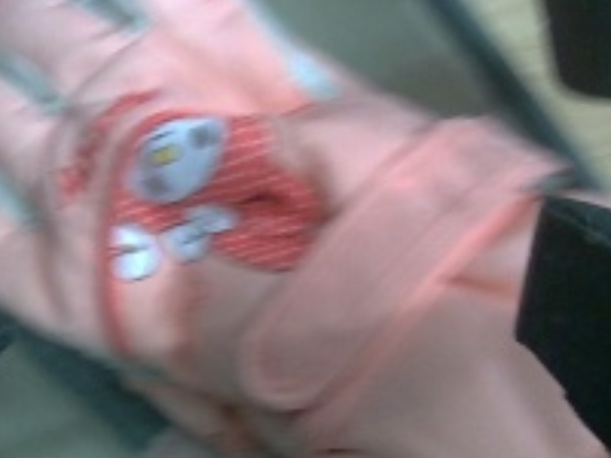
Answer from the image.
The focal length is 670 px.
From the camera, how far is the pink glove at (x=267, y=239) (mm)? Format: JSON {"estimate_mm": 143}
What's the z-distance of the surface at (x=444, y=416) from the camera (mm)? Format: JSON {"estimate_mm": 135}
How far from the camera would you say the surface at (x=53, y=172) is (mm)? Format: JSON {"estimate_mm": 144}
